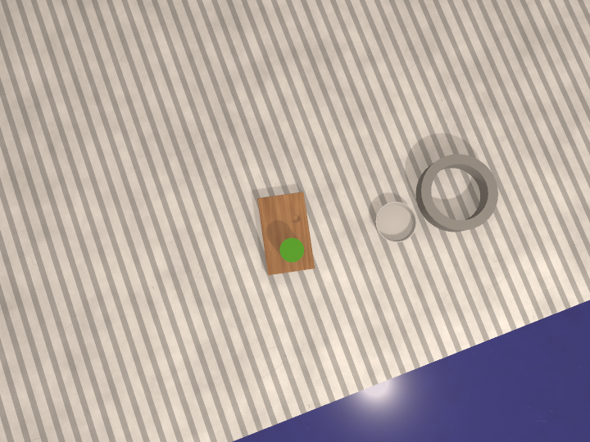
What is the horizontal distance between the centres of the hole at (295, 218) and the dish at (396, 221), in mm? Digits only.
135
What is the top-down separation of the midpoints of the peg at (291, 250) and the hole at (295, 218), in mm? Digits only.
43
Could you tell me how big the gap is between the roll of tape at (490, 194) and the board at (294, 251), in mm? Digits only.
152
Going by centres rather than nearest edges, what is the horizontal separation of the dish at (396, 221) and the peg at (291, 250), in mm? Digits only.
145
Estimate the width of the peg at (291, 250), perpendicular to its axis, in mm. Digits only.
31
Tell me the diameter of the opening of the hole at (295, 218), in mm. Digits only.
11
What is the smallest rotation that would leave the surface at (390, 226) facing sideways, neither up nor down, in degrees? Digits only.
90
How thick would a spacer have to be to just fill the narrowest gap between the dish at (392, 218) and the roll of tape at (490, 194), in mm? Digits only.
12
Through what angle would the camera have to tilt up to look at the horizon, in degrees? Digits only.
84
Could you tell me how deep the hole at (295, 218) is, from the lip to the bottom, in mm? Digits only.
3
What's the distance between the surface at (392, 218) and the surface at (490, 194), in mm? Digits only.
131
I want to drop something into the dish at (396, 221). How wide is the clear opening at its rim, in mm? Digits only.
52
